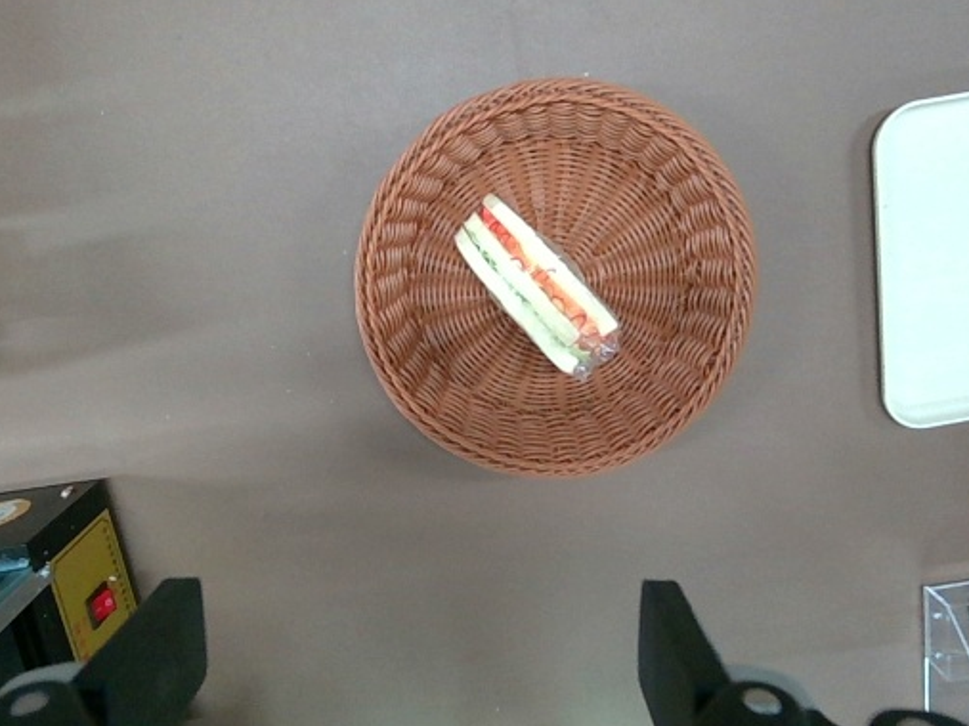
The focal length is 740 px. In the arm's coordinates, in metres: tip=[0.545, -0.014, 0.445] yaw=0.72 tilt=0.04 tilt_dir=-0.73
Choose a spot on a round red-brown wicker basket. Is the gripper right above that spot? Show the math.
Round red-brown wicker basket: pixel (421, 383)
Going straight down, the gripper lands at: (461, 306)
Offset right in the picture ≈ -0.032 m
Offset up in the picture ≈ -0.057 m
Picture right, in the arm's axes = (cos(yaw), sin(yaw)) = (cos(0.72), sin(0.72)) = (0.752, 0.659)
Picture up, in the arm's axes = (-sin(yaw), cos(yaw)) = (-0.659, 0.752)
Move = offset right × picture right + offset up × picture up = -0.032 × (0.752, 0.659) + (-0.057) × (-0.659, 0.752) = (0.013, -0.064) m
New position = tip + move = (0.545, -0.014) + (0.013, -0.064) = (0.558, -0.078) m
Length of the move = √(0.013² + (-0.064)²) = 0.065 m
Lined up (within 0.02 m)? 0.065 ≥ 0.02, so no
